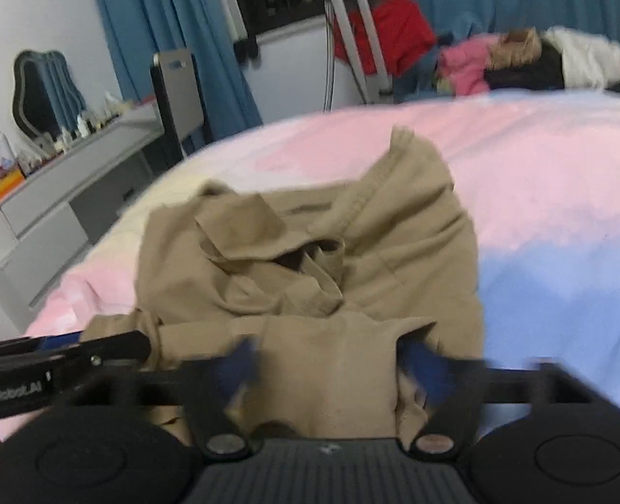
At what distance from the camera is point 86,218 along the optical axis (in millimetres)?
1383

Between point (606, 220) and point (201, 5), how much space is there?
168.5 cm

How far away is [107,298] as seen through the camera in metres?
0.32

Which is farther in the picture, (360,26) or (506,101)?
(360,26)

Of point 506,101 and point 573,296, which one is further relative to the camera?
point 506,101

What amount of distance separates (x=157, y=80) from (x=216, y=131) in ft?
1.93

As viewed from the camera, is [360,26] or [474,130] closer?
[474,130]

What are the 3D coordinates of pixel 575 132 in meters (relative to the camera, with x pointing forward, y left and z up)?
(0.302, -0.296, 0.138)

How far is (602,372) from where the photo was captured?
13.3 centimetres

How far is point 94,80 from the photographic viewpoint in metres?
1.43

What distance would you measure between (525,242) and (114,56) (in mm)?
2034

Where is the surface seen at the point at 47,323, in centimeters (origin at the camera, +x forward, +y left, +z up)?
(32.9, 31.0, -8.2)

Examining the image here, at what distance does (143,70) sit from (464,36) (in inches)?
60.31

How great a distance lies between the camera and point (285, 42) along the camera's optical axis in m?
1.41

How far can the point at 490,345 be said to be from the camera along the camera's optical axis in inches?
7.06

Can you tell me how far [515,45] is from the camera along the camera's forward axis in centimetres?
87.6

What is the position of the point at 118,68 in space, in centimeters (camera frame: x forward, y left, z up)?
(152.7, 104.1, 98.1)

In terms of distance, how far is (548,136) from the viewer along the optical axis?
306mm

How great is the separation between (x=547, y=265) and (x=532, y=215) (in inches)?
2.23

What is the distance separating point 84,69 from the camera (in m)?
1.34

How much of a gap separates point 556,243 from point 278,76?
5.154 ft

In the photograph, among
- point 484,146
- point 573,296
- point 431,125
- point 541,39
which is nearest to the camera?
point 573,296

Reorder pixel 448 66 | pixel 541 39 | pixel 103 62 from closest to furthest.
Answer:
pixel 541 39 < pixel 448 66 < pixel 103 62
